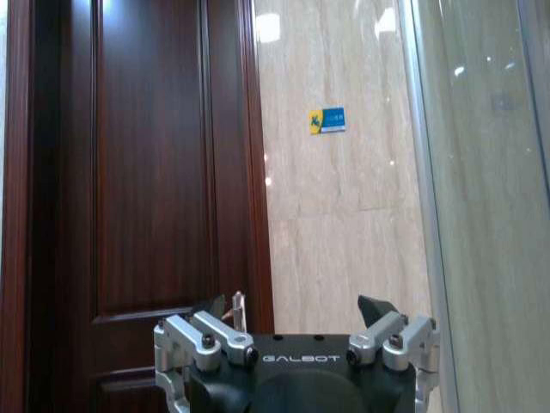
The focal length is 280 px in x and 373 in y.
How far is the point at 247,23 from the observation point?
3.029 feet

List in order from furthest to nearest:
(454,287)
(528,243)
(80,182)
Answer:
(80,182) → (454,287) → (528,243)

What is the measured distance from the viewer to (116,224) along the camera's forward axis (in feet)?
3.174

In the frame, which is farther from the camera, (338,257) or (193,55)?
(193,55)

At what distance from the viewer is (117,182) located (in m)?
0.981

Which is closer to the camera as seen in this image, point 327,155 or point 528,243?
point 528,243

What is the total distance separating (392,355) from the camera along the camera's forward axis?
0.120 metres

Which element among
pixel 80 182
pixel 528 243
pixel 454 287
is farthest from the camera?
pixel 80 182

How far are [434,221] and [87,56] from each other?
1286 millimetres

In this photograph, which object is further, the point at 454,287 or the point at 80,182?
the point at 80,182

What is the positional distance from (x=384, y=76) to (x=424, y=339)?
93.3cm

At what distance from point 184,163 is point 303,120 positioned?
17.28 inches

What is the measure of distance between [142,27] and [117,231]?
58.0 centimetres

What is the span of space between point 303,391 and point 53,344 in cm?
112.9

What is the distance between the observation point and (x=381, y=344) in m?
0.133

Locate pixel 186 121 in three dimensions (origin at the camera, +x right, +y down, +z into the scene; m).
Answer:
(-0.329, -0.247, 1.005)

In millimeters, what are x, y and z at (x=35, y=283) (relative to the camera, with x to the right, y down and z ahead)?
(-756, 168, 861)

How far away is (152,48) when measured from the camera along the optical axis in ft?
3.372

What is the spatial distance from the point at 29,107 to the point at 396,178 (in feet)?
3.914

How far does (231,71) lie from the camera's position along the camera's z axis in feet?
3.359

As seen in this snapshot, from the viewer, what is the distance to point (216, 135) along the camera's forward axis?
3.286 feet

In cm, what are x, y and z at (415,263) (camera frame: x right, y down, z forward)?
(44.0, 12.2, 86.8)

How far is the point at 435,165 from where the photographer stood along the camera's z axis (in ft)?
2.822
